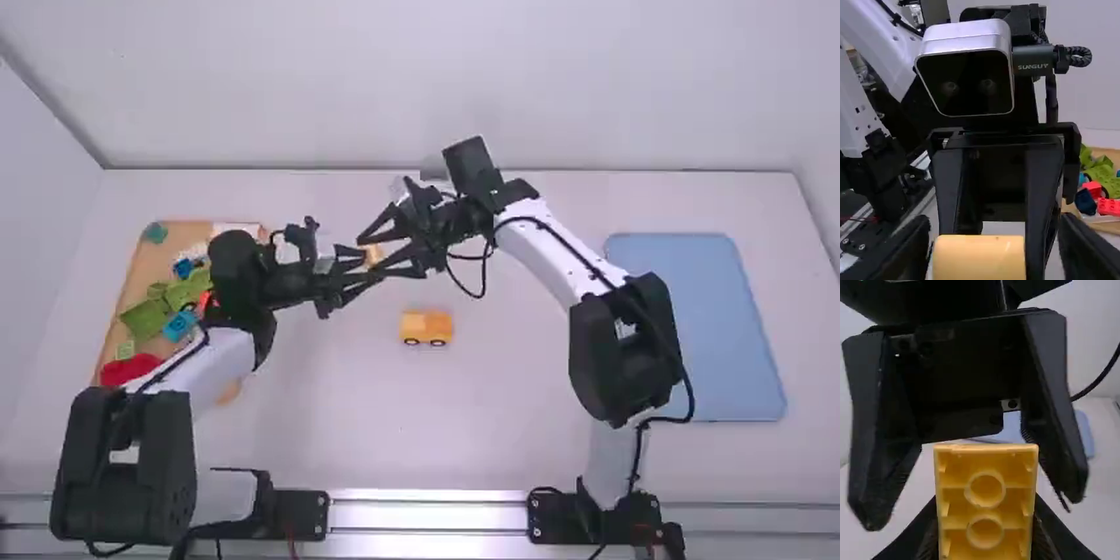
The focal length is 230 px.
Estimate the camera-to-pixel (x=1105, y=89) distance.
637 mm
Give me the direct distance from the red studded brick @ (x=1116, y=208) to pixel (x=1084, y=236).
401 mm
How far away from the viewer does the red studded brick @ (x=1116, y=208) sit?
395 mm
